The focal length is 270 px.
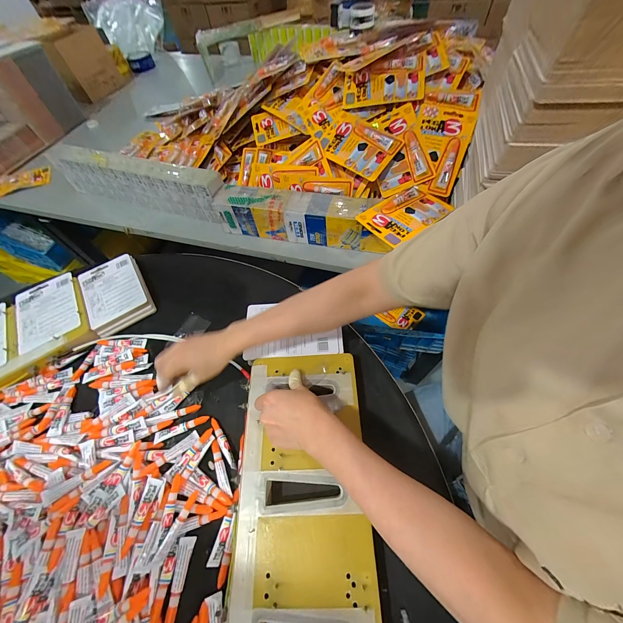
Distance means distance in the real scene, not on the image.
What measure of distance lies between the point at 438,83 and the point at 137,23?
1.980m

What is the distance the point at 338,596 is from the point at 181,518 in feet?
0.714

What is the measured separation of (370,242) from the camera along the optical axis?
57.6 cm

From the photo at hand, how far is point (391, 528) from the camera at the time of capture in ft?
0.775

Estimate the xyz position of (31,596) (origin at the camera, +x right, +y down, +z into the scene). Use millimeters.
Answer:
(-341, 347, 325)

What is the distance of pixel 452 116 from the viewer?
554 mm

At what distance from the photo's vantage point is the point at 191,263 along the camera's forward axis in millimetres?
624

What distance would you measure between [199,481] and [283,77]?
936 mm

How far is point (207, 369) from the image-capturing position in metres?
0.389

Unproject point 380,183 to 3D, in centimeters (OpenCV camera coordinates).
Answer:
(15.2, -28.1, 58.4)

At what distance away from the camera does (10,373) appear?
483 millimetres

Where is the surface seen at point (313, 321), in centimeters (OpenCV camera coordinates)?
(0.3, 1.4, 37.8)

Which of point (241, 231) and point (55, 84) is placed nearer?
point (241, 231)

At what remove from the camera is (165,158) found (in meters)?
0.799

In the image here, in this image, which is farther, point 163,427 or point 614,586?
point 163,427

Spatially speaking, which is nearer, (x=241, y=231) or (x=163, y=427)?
(x=163, y=427)

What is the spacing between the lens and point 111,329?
1.756 ft

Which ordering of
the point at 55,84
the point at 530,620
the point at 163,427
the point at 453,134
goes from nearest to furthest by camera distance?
1. the point at 530,620
2. the point at 163,427
3. the point at 453,134
4. the point at 55,84

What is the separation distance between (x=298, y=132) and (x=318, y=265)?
0.345m

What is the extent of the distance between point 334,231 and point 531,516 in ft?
1.696

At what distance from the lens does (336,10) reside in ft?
3.857

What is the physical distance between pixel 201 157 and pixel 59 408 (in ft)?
2.315

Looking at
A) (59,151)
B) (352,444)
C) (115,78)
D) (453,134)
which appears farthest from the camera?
(115,78)
